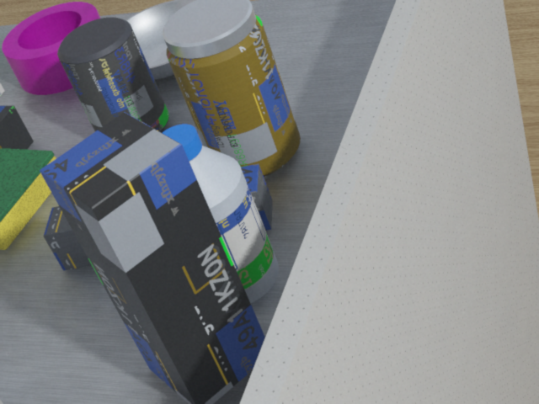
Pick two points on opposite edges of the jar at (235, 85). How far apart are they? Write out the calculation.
Actual span ≈ 8.2 cm
Edge pixels: (186, 103), (278, 71)
Span in the image = √((278 - 186)² + (103 - 71)²) = 97 px
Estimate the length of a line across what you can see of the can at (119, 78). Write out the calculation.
Actual span ≈ 7.2 cm
Edge pixels: (78, 97), (148, 66)
Span in the image = √((148 - 78)² + (97 - 66)²) = 77 px
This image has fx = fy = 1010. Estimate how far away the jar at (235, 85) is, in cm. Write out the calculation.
Depth = focal length · actual span / span in the image = 1010 · 8.2 / 97 = 85.4 cm
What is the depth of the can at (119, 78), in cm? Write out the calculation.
Depth = focal length · actual span / span in the image = 1010 · 7.2 / 77 = 94.4 cm
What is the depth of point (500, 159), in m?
1.044
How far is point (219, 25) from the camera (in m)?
0.815
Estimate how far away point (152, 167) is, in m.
0.603
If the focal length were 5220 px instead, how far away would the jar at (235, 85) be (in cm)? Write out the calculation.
Depth = focal length · actual span / span in the image = 5220 · 8.2 / 97 = 441.3 cm
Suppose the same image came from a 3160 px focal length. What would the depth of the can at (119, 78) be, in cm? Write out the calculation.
Depth = focal length · actual span / span in the image = 3160 · 7.2 / 77 = 295.5 cm
